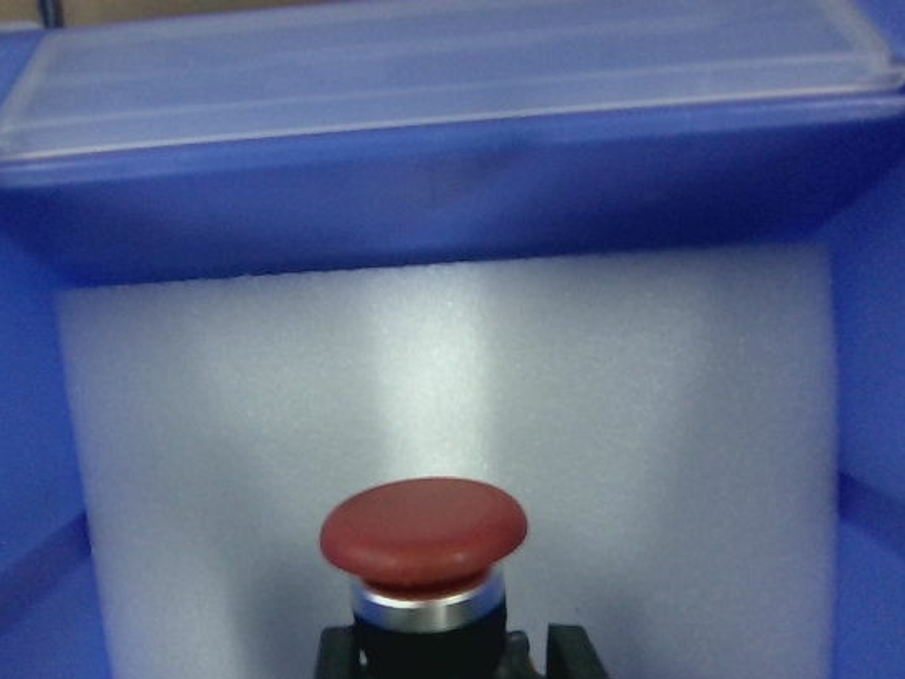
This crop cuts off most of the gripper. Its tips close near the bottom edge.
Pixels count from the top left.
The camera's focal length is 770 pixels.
the red button at (421, 527) in-plane fingertip correction ... Left by 7 millimeters and up by 34 millimeters
